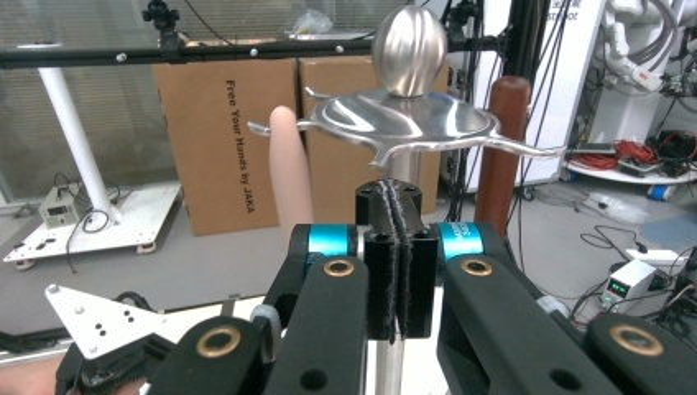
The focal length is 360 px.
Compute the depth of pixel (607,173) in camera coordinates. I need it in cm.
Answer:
237 centimeters
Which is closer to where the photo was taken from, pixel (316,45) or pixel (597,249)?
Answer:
Pixel (316,45)
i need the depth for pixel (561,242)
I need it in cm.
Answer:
190 centimeters
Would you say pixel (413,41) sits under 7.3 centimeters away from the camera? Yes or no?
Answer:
No
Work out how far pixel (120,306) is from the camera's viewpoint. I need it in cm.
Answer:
31 centimeters
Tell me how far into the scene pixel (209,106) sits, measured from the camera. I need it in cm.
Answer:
170 centimeters
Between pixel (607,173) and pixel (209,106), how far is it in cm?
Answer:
250 centimeters
